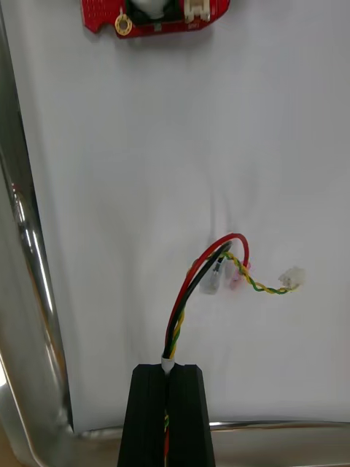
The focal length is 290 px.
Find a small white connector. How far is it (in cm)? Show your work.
Pixel: (293, 278)
Endpoints: (283, 286), (304, 270)
Size in the image = sqrt((304 - 283)^2 + (286 - 270)^2) = 26 px
Actual size ≈ 1.3 cm
Distance from the camera = focal length * actual size / size in the image = 290 * 1.3 / 26 = 14.5 cm
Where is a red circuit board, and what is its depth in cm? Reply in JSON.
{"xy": [94, 15], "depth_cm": 10.0}
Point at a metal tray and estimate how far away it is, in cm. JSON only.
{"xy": [34, 391], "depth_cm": 14.7}
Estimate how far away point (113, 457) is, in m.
0.169
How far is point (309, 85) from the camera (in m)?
0.115
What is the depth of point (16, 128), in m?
0.116
